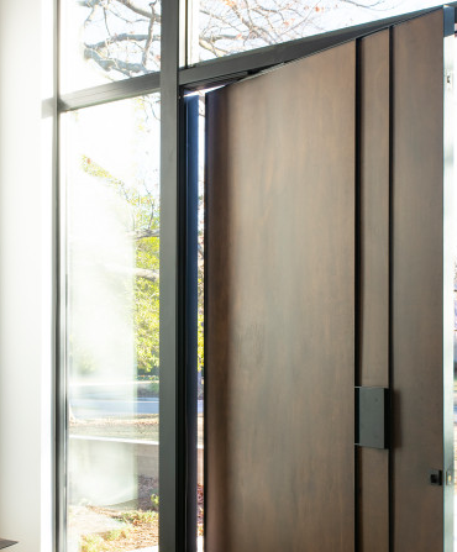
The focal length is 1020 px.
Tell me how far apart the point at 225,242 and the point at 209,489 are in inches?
40.5

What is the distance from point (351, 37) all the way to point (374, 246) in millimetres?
852

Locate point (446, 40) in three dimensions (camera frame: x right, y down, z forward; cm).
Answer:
(69, -75, 326)

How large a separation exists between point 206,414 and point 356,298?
996mm

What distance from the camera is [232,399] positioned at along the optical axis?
13.7ft

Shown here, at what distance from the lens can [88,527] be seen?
485 centimetres

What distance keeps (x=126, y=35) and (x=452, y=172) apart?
203 cm

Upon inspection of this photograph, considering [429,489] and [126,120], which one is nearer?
[429,489]

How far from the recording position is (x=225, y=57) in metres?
4.26

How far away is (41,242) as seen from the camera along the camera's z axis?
4.91 m

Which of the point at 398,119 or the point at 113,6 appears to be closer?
the point at 398,119

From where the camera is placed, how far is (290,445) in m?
3.89

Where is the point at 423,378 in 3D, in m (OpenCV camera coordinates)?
(0.62, 0.33, 3.37)

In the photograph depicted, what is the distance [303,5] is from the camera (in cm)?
402

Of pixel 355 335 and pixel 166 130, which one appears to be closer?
pixel 355 335

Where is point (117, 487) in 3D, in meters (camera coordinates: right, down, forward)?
(-0.51, 0.97, 4.71)

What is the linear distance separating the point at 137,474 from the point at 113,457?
18cm

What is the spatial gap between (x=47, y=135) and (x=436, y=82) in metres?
2.27

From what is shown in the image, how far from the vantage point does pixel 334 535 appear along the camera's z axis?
3.70 metres

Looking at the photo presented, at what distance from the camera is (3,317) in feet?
16.7

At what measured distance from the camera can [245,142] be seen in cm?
414
